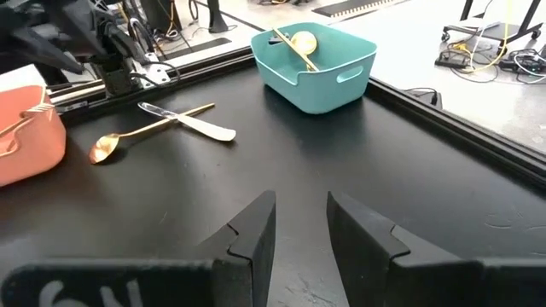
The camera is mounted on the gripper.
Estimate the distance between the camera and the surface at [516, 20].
2.458 m
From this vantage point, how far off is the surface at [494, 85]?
2.040 m
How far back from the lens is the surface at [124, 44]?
0.471 m
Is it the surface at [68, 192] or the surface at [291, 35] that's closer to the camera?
the surface at [68, 192]
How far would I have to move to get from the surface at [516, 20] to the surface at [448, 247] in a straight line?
3.239 m
